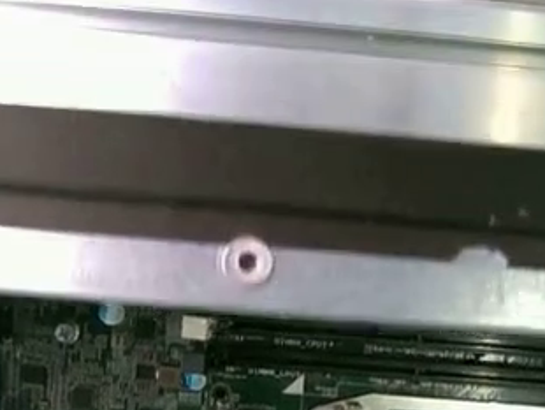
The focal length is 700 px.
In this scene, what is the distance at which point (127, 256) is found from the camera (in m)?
0.067

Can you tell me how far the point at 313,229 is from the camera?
2.70 inches

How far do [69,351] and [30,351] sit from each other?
0.040ft

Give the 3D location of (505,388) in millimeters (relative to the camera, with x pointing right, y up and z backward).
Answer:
(73, -58, -222)

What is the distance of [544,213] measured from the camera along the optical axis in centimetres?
7.0

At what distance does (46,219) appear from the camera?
66 mm

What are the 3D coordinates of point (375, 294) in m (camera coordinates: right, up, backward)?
(0.010, -0.009, -0.069)

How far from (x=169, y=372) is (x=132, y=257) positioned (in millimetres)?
155

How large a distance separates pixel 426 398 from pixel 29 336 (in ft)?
0.416

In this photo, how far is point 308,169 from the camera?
6.8 cm

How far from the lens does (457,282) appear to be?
70mm

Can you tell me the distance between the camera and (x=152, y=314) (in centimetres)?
21.6

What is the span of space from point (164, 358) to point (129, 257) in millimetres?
157

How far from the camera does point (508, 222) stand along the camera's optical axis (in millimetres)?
70

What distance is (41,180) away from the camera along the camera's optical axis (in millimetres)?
66

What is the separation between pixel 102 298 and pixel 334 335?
154 millimetres

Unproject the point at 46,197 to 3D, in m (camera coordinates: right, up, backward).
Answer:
(-0.022, 0.001, -0.066)
